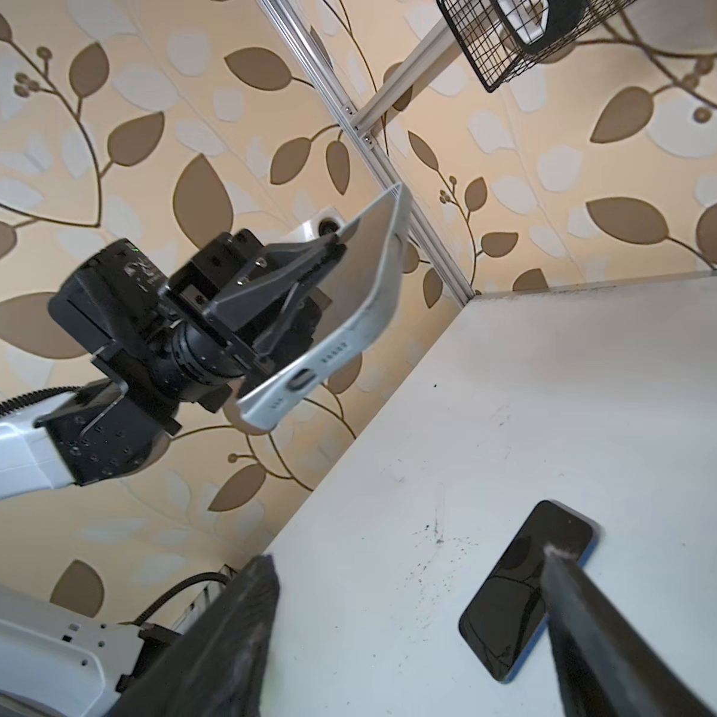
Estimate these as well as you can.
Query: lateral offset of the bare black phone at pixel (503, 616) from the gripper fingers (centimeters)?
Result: 8.8 cm to the right.
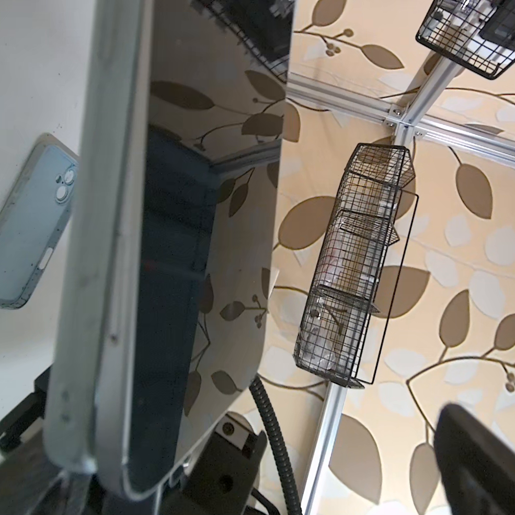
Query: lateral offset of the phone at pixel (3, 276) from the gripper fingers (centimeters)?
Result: 24.3 cm to the left.
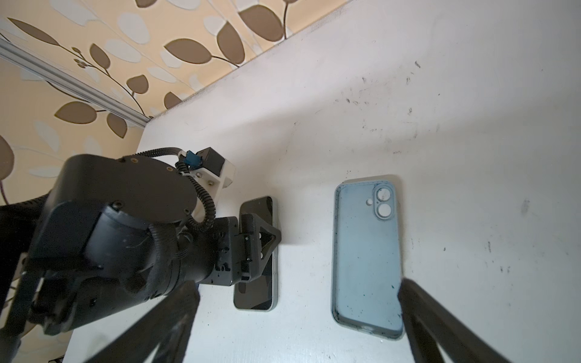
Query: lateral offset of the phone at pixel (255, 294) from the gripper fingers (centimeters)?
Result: 5.8 cm to the left.
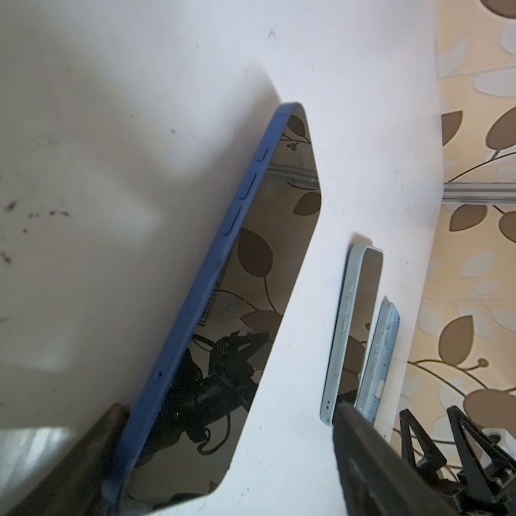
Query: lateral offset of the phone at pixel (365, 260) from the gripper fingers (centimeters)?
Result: 11.1 cm to the right.
